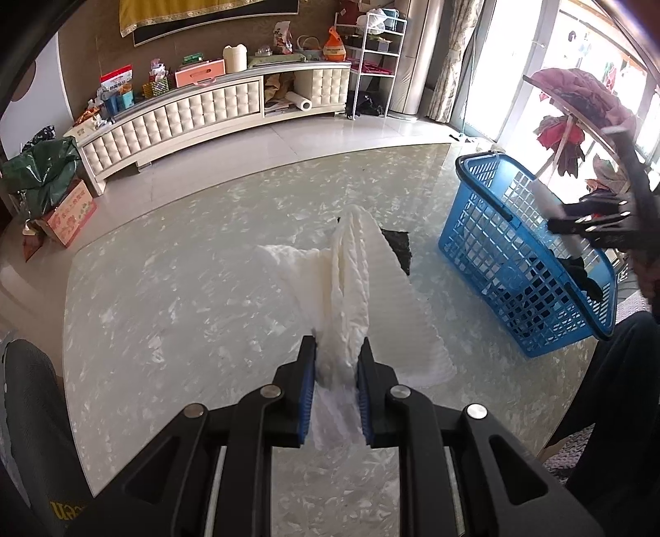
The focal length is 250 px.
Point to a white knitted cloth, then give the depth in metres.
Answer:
(355, 281), 0.107 metres

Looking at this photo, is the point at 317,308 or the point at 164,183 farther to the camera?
the point at 164,183

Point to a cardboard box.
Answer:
(70, 215)

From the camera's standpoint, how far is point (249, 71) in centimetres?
95.8

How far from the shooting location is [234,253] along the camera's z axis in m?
0.293

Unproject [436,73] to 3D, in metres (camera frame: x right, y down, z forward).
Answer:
(0.831, -1.633, 1.410)

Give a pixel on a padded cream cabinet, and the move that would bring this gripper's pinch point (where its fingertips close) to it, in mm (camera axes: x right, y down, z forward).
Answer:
[186, 116], offset (-785, -892, 844)

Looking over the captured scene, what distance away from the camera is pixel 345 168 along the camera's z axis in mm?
413

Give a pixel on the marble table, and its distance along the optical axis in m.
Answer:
[186, 298], 0.253 m

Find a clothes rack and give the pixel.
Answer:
(568, 131)

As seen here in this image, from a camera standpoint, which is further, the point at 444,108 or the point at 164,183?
the point at 444,108

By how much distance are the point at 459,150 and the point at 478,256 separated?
0.448m

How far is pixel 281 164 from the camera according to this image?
1.124 m

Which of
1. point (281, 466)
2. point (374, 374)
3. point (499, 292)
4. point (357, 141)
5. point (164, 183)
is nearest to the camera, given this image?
point (374, 374)

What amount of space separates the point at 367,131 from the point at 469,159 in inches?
57.00

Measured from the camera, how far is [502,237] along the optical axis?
214 mm

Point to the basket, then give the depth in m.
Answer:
[487,231], 0.230 m

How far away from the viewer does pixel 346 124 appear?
4.794 ft

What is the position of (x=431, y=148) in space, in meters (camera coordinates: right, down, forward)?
(0.235, -0.309, 0.517)

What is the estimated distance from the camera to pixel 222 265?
282 mm

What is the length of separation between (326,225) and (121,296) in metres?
0.296

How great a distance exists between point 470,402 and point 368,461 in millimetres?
126

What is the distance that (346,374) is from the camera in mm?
100
